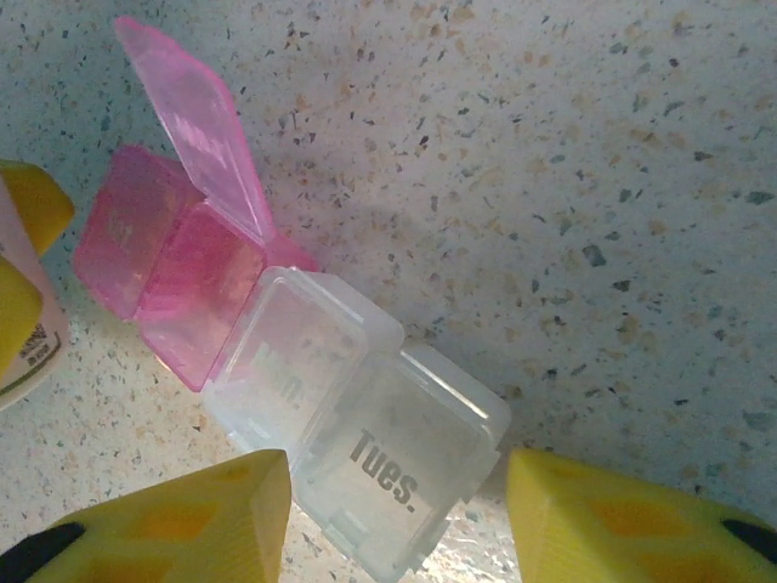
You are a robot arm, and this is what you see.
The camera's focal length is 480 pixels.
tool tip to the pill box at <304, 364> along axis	1.1 cm
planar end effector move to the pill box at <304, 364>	1.9 cm left, then 1.8 cm up
